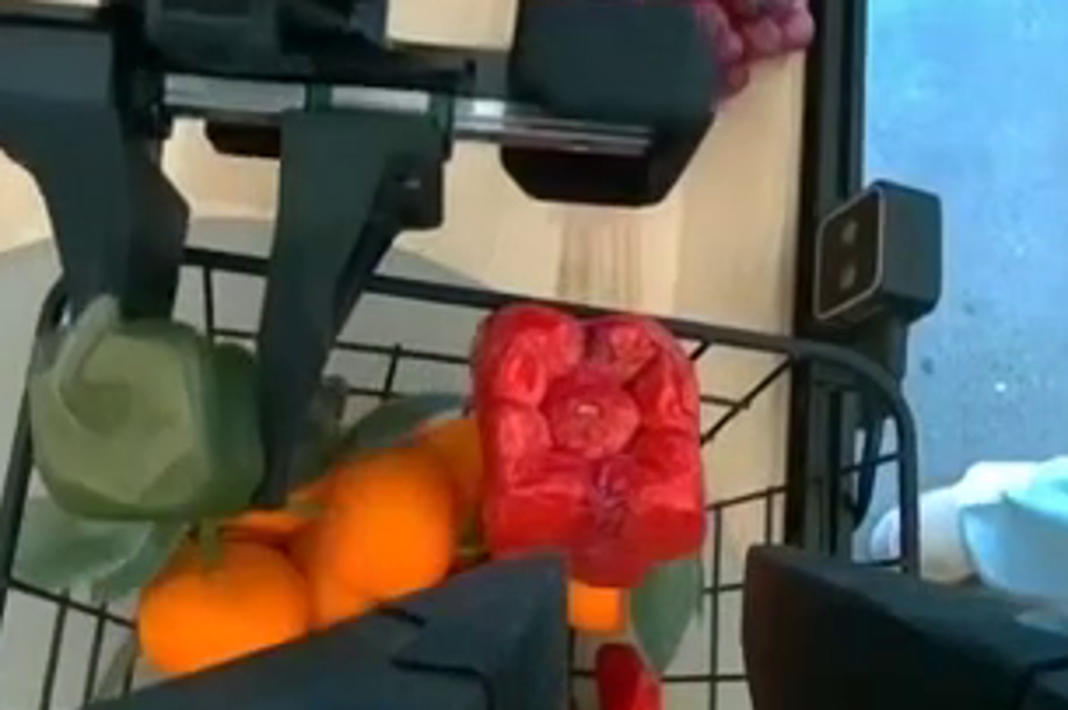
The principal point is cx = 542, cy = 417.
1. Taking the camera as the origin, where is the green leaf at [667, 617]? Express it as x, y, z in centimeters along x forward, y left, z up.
(37.0, -4.1, -6.5)
